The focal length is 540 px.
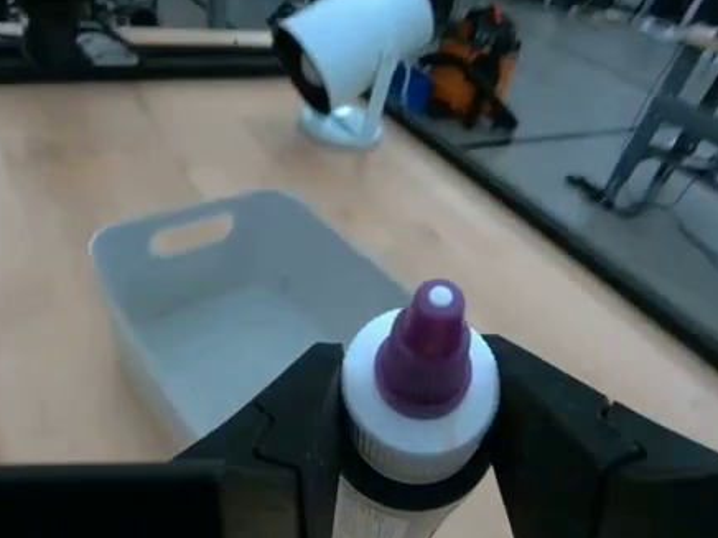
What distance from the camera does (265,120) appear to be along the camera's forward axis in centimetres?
66.7

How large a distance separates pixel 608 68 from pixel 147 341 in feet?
15.619

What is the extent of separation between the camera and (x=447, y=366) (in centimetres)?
7.8

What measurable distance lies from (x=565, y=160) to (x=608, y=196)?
0.442 metres

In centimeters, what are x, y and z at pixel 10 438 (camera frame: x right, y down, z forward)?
(-18.4, 8.9, 28.2)

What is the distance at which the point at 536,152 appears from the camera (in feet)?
10.351

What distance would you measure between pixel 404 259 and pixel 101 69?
42.2cm

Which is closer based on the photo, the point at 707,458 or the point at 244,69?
the point at 707,458

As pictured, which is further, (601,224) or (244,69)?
(601,224)

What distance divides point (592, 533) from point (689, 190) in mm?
3636

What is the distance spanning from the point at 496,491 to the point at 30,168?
1.506 ft

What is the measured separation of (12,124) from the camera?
0.518 m

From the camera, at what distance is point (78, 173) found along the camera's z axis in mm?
483

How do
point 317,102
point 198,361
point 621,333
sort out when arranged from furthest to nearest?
1. point 317,102
2. point 621,333
3. point 198,361

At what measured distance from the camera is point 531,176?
2850 mm

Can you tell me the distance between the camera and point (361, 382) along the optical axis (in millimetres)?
87

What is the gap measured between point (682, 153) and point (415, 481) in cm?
314.4

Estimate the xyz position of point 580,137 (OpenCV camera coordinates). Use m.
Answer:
(1.466, -0.872, 3.531)

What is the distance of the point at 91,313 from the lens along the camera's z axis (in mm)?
361

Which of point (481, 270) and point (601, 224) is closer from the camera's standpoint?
point (481, 270)

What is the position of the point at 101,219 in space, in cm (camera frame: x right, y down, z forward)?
(-21.2, -4.1, 44.0)

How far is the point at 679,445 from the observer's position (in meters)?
0.064

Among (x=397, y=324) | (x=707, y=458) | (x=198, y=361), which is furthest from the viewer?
(x=198, y=361)
